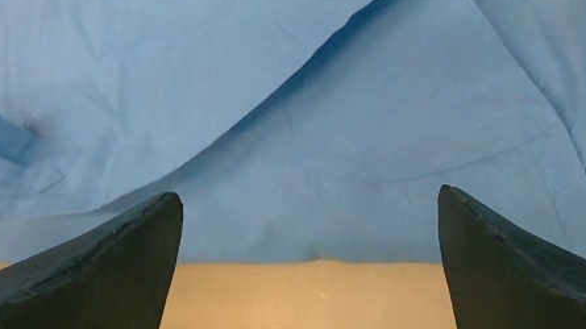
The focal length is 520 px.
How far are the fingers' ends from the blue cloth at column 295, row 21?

197 mm

